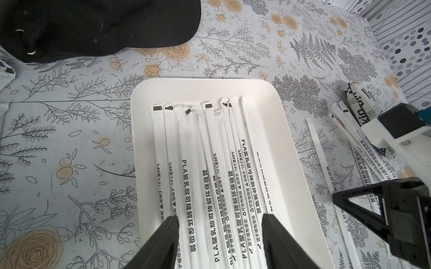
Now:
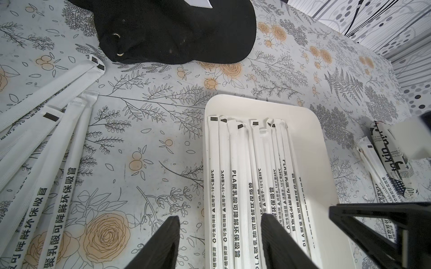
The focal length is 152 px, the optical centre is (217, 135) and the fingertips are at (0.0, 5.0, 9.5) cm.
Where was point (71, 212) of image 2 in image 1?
out of view
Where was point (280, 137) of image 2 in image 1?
[238, 116]
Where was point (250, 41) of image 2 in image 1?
[194, 17]
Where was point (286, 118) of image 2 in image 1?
[242, 95]
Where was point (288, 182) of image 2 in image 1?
[249, 163]
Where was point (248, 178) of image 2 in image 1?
[202, 165]
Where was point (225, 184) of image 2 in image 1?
[174, 176]
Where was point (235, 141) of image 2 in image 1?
[184, 129]
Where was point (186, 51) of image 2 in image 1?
[111, 37]
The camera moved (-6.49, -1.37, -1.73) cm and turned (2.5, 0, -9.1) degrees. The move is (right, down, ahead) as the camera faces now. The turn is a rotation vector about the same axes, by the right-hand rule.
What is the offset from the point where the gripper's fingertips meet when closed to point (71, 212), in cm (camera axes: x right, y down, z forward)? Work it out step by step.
Match in image 1: out of view, so can't triangulate
Estimated depth: about 13.6 cm
Right of the camera: about -13.1 cm
Down from the camera: about 6.5 cm
From the fingertips = (right, down, depth) - fingertips = (-13.1, 6.5, 13.6) - (0.0, 5.0, 9.5) = (-13.1, 1.5, 4.1) cm
Between the fingers? no
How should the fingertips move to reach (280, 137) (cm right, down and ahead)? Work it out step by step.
Match in image 1: (238, 116)
Lens distortion: small
Corrected for the turn = (238, 116) rotated by (-2.5, 0, 9.1) degrees = (240, 126)
Parallax in x = 240 - 280 = -40 px
Pixels from centre = 240 - 217 = 23 px
Depth = (focal length * move right - pixels from centre * move ahead) / parallax = (152 * (-6.49) - 23 * (-1.73)) / (-40) = (-986.48 - (-39.79)) / (-40) = -946.69 / (-40) = 23.7 cm
Right of the camera = (x - centre x) * depth / focal length = (280 - 217) * 23.7 / 152 = 9.8 cm
Down from the camera = (y - centre y) * depth / focal length = (137 - 135) * 23.7 / 152 = 0.3 cm
From the fingertips = (right, down, depth) - fingertips = (9.8, 0.3, 23.7) - (0.0, 5.0, 9.5) = (9.8, -4.7, 14.2) cm
Between the fingers? no
